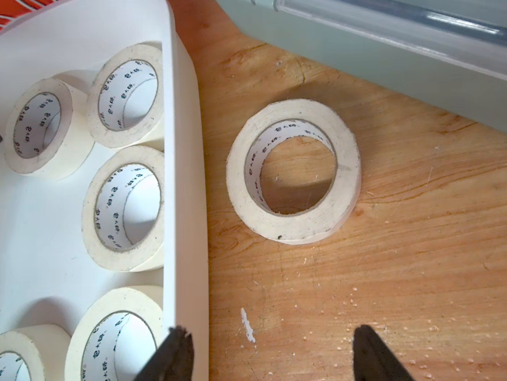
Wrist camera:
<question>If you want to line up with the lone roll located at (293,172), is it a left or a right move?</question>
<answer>It's right for the lone roll located at (293,172).</answer>
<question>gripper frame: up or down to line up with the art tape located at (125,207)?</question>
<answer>In gripper coordinates, pointing straight at the art tape located at (125,207) requires the gripper to move down.</answer>
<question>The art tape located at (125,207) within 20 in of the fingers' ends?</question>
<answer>yes</answer>
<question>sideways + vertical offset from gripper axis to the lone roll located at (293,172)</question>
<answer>The gripper should go 2.0 cm right and 4.3 cm down.</answer>
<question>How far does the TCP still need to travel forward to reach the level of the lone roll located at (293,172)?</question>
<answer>19.9 cm along the approach axis.</answer>
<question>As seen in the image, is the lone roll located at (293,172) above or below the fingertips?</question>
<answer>The lone roll located at (293,172) appears above the fingertips in the image.</answer>
